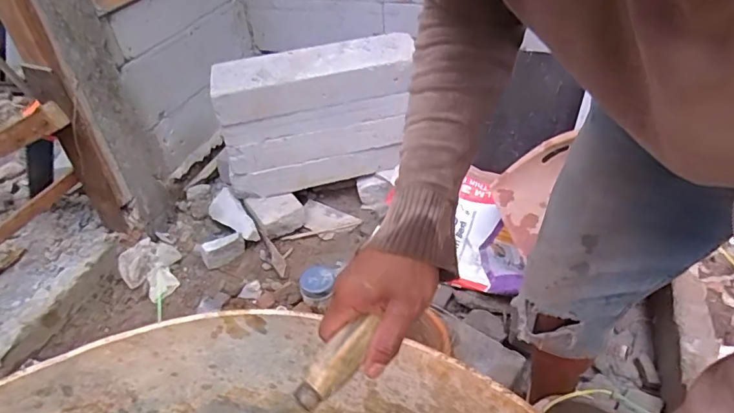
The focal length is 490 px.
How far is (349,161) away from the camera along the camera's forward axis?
4.858 ft

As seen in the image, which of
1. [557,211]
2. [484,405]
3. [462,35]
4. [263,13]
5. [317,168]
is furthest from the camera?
[263,13]

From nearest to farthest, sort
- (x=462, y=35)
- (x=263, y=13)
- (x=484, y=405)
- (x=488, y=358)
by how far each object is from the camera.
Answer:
1. (x=462, y=35)
2. (x=484, y=405)
3. (x=488, y=358)
4. (x=263, y=13)

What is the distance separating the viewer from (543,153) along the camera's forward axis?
1310 mm

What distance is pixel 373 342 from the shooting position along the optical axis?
1.266ft

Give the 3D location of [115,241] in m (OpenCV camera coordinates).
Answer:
(-0.698, 0.098, 1.363)

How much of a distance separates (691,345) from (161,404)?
101.8cm

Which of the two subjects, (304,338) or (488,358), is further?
(488,358)

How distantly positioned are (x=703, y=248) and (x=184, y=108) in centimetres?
136.4

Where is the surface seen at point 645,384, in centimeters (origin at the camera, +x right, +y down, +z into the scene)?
(62.1, 39.7, 109.4)

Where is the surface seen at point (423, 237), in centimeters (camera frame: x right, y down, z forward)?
(4.5, 2.5, 39.2)

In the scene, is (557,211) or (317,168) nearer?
(557,211)

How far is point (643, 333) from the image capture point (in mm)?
1165

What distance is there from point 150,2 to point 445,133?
1.177m

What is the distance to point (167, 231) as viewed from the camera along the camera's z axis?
146.3 centimetres

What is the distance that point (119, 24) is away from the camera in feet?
3.929

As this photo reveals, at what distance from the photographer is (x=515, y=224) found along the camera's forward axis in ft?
4.241

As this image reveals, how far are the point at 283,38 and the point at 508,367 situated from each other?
128.7cm

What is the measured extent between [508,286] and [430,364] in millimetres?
733

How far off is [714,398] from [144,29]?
1.391 m

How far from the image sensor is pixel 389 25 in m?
1.535

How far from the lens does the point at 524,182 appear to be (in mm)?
1307

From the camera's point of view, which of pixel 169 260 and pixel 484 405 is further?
pixel 169 260
